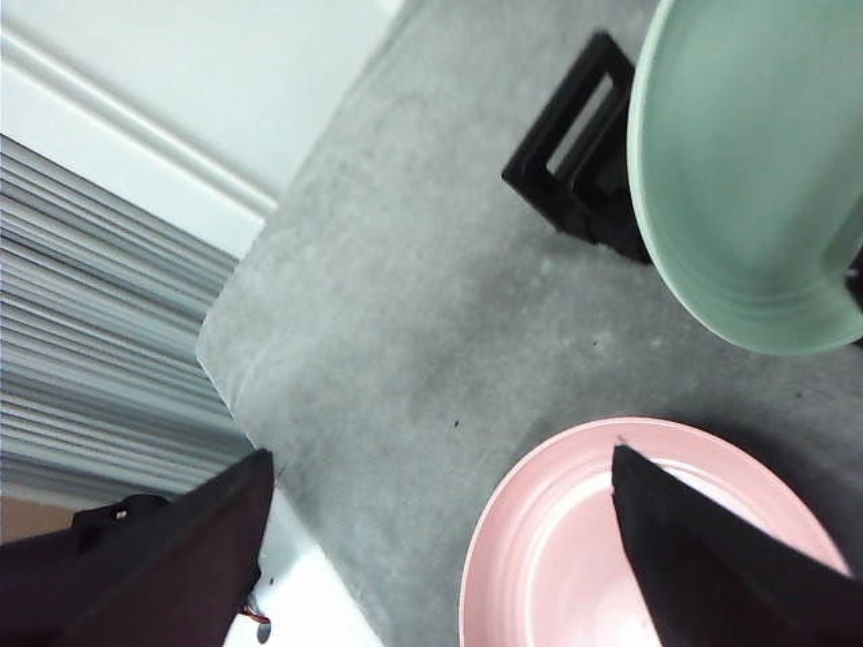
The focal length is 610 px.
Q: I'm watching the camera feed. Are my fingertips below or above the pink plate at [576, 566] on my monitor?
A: above
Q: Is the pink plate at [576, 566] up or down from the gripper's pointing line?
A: down
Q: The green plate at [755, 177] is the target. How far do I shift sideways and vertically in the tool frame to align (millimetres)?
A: 135 millimetres right, 35 millimetres up
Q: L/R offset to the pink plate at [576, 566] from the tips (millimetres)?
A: 75 millimetres right
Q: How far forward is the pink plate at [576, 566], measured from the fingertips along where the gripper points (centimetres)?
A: 16.7 centimetres
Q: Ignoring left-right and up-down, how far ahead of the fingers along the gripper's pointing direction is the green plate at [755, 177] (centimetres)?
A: 16.4 centimetres
